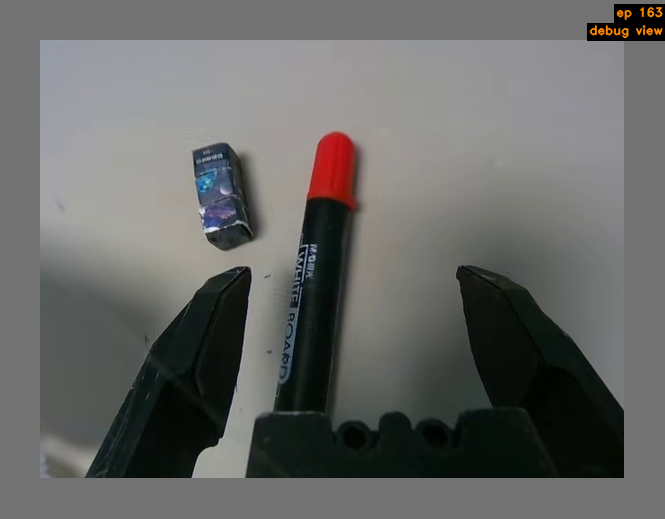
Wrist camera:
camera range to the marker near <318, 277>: 0.13 meters
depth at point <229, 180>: 0.14 meters
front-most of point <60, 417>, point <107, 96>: point <60, 417>
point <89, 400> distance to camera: 0.14 meters
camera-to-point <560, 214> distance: 0.14 meters
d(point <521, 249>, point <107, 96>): 0.21 meters
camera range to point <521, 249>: 0.14 meters
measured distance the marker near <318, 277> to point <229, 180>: 0.05 meters
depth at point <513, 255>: 0.14 meters
